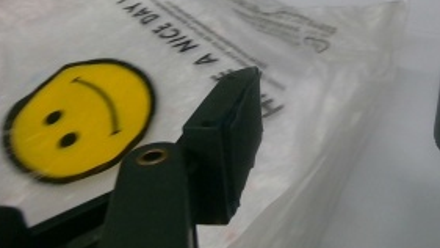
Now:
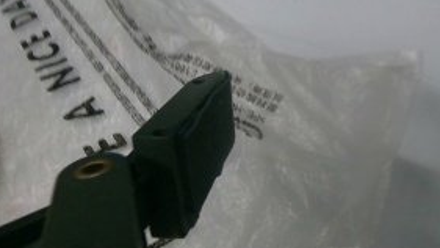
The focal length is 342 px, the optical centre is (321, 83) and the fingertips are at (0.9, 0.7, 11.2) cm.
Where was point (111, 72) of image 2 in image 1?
[218, 41]
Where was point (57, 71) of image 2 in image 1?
[181, 42]
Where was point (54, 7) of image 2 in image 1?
[168, 11]
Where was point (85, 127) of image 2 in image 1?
[208, 67]
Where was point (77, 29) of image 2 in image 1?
[188, 21]
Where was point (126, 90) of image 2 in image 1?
[229, 49]
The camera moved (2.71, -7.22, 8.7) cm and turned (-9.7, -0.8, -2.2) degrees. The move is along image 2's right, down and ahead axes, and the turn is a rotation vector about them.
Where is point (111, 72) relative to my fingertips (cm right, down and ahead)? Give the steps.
Same point in image 1: (218, 41)
Lens distortion: small
Without the rotation = (218, 41) rotated by (9.7, 0.8, 2.2) degrees = (222, -23)
Parallax in x = 222 − 111 = 111 px
Pixels from centre = 222 − 321 = -99 px
Depth = (focal length × move right − pixels from centre × move ahead) / parallax = (342 × 2.71 − (-99) × 8.7) / 111 = (926.82 − (-861.3)) / 111 = 1788.12 / 111 = 16.1 cm
Right of the camera = (x − centre x) × depth / focal length = (111 − 321) × 16.1 / 342 = -9.9 cm
Down from the camera = (y − centre y) × depth / focal length = (72 − 83) × 16.1 / 342 = -0.5 cm
From the fingertips = (right, down, depth) − fingertips = (-9.9, -0.5, 16.1) − (0.9, 0.7, 11.2) = (-10.8, -1.2, 4.9) cm
Between the fingers? no
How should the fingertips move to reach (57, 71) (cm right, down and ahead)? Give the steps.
Same point in image 1: (181, 42)
Lens distortion: small
Without the rotation = (181, 42) rotated by (9.7, 0.8, 2.2) degrees = (184, -24)
Parallax in x = 184 − 57 = 127 px
Pixels from centre = 184 − 321 = -137 px
Depth = (focal length × move right − pixels from centre × move ahead) / parallax = (342 × 2.71 − (-137) × 8.7) / 127 = (926.82 − (-1191.9)) / 127 = 2118.72 / 127 = 16.7 cm
Right of the camera ≈ -13.1 cm
Down from the camera ≈ -0.6 cm
From the fingertips = (right, down, depth) − fingertips = (-13.1, -0.6, 16.7) − (0.9, 0.7, 11.2) = (-14.0, -1.3, 5.5) cm
Between the fingers? no
